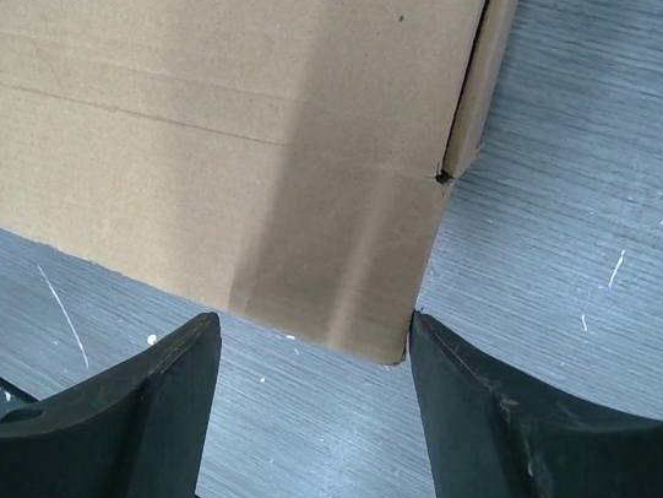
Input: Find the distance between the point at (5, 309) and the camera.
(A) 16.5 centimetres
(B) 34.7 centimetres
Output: (B)
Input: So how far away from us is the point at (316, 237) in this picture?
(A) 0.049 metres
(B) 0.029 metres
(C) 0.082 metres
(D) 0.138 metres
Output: (D)
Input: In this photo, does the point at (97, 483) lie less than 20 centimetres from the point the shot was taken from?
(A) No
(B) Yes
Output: (B)
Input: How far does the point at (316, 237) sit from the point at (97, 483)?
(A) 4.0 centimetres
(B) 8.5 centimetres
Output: (B)
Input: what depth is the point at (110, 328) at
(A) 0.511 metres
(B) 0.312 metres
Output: (B)
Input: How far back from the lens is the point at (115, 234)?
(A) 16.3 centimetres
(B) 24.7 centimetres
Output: (A)
